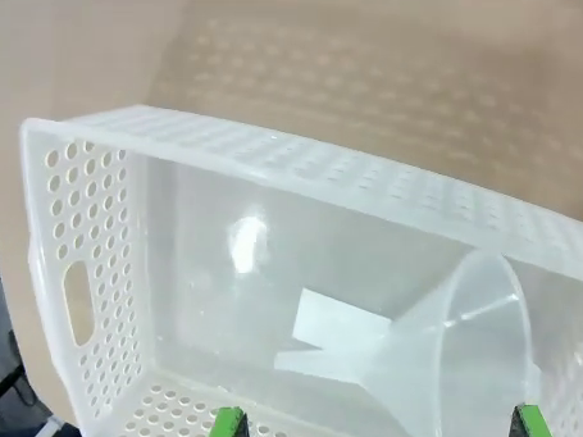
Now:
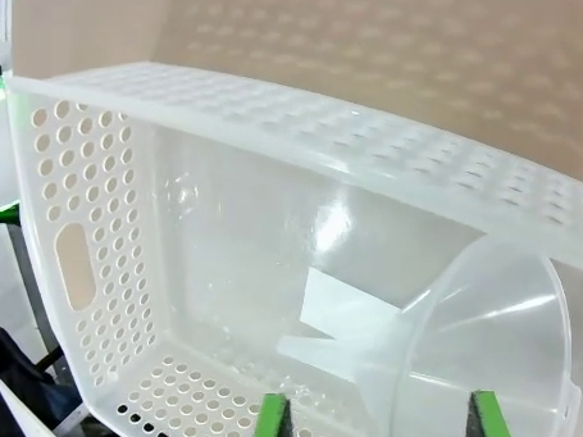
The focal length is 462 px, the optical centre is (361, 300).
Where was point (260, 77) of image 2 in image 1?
[258, 123]
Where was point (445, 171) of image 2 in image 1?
[448, 206]
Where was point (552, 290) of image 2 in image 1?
[513, 290]
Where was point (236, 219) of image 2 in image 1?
[230, 250]
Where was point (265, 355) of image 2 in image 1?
[255, 373]
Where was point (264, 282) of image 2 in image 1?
[257, 305]
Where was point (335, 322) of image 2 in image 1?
[325, 335]
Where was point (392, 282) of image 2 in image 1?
[378, 296]
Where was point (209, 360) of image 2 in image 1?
[196, 384]
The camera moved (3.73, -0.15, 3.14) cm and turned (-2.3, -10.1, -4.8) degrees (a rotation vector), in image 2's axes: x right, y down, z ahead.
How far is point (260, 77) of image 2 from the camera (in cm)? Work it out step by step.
In image 1: (258, 123)
Lens distortion: too large to triangulate
Depth by eye ~ 17.5 cm
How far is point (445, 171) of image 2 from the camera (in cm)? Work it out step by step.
In image 1: (448, 206)
Lens distortion: small
Corrected for the turn = (448, 206) rotated by (2.3, 10.1, 4.8) degrees = (546, 193)
Shift in x = 546 - 445 = 101 px
Pixels from centre = 546 - 361 = 185 px
Depth = (focal length * move right - pixels from centre * move ahead) / shift = (462 * 3.73 - 185 * 3.14) / 101 = (1723.26 - 580.9) / 101 = 1142.36 / 101 = 11.3 cm
